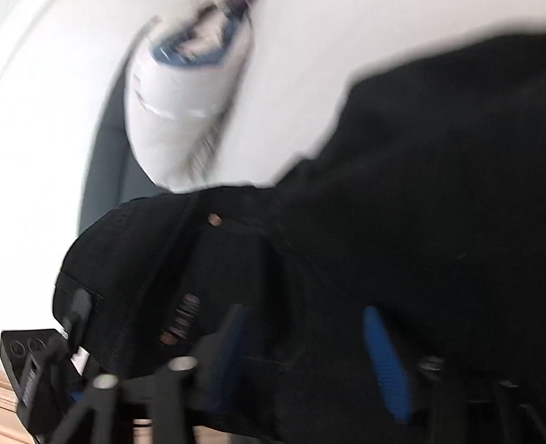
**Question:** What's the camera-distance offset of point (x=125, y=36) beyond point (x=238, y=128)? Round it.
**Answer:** 94cm

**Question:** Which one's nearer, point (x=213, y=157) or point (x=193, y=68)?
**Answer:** Point (x=193, y=68)

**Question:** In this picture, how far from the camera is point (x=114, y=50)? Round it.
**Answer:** 149cm

